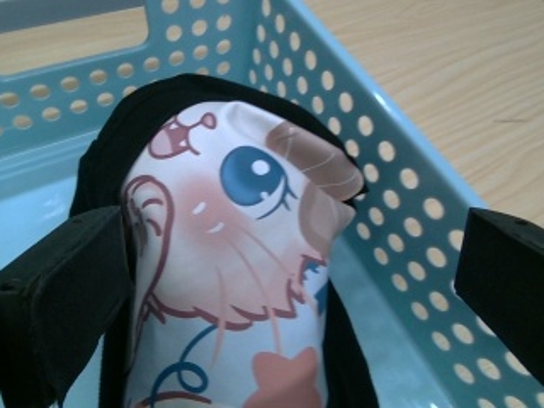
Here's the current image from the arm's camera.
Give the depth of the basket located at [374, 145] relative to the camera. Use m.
0.161 meters or so.
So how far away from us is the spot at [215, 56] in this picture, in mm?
It's about 226 millimeters away.
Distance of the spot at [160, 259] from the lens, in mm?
It's 105 millimeters away.
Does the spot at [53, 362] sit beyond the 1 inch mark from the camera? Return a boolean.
true
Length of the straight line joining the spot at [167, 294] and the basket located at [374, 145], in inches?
My estimate is 4.2 inches.
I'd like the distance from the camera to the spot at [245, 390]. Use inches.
It's about 3.7 inches away.
